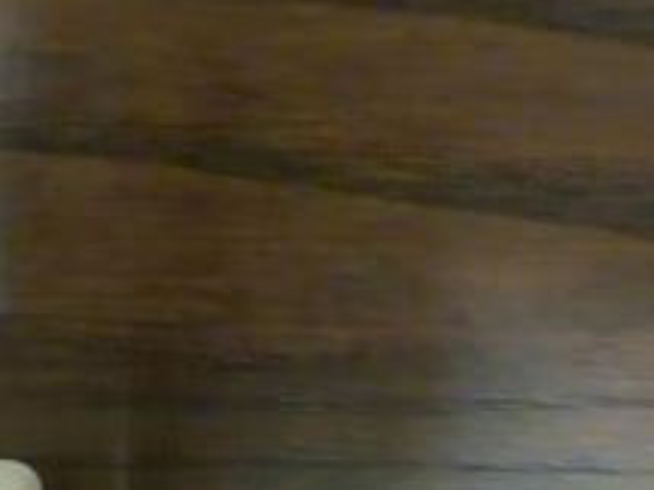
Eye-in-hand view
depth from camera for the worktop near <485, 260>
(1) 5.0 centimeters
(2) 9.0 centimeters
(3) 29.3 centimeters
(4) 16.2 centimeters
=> (2)
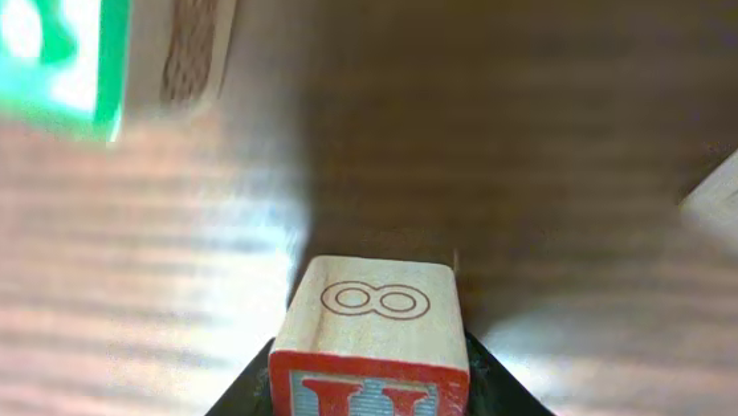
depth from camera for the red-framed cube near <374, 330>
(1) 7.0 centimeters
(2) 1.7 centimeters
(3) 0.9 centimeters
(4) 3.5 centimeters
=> (1)
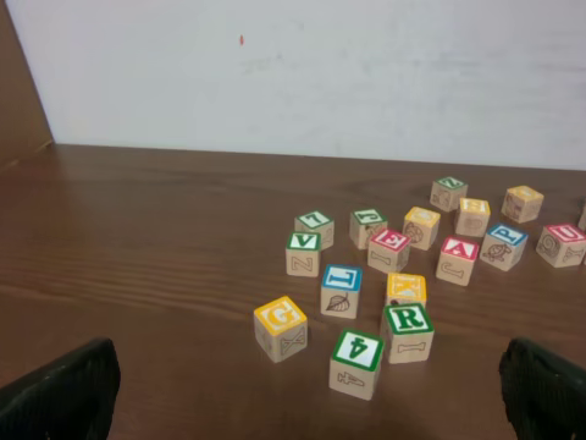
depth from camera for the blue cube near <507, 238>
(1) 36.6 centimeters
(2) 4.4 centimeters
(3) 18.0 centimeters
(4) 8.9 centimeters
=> (1)
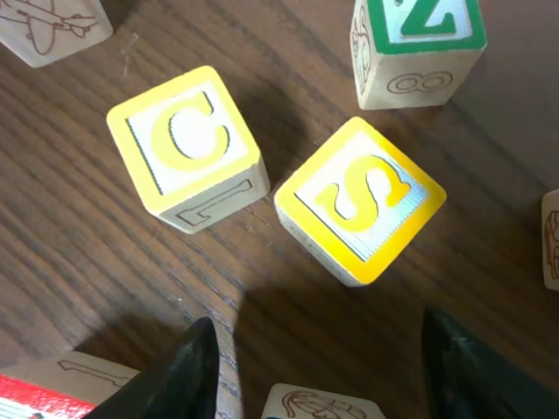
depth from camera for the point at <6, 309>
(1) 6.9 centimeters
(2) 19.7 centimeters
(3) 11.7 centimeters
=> (3)
